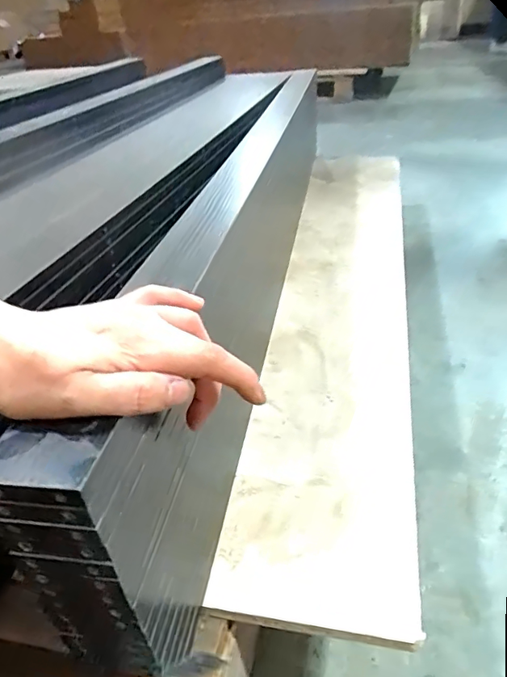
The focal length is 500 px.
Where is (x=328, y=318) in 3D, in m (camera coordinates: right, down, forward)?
(0.100, -0.026, 0.670)

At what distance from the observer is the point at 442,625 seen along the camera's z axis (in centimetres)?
45.1

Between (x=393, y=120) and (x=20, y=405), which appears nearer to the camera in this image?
(x=20, y=405)

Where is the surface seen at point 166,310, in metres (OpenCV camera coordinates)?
(-0.050, -0.016, 0.290)

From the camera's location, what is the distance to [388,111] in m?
2.370

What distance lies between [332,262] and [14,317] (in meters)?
0.594

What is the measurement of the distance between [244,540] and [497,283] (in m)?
0.685

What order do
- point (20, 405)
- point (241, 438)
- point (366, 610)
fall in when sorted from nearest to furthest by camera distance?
point (20, 405)
point (366, 610)
point (241, 438)

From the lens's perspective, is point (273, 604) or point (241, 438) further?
point (241, 438)

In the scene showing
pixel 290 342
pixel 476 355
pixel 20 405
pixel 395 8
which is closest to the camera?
pixel 20 405

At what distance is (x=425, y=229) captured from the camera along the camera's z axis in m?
1.112

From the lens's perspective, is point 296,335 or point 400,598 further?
point 296,335

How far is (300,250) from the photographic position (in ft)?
2.860

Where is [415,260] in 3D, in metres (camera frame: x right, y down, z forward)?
(0.312, -0.150, 0.972)

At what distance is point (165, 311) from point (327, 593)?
0.777 ft

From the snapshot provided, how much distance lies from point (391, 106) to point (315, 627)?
250.0cm

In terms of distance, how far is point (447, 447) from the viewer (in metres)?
0.633

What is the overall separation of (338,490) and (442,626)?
0.157 meters

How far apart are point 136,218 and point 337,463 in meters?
0.318

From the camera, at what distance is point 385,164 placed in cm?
116.6

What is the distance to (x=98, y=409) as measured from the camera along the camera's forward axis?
0.770 ft

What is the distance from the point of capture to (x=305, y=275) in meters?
0.772

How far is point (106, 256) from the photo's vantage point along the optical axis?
0.511 meters
